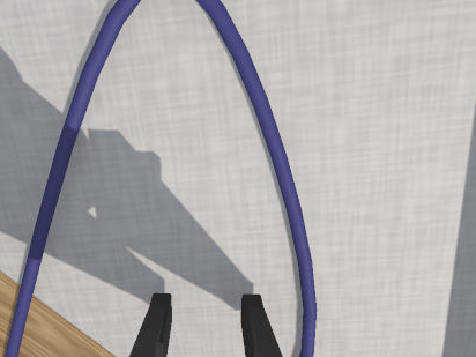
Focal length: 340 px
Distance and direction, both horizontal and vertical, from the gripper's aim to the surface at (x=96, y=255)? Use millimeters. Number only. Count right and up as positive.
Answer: [-54, +23]
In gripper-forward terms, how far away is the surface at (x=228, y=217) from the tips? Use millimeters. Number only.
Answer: 5
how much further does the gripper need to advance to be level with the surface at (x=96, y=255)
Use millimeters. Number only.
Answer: 9
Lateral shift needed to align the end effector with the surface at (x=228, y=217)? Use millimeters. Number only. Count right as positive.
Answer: +10
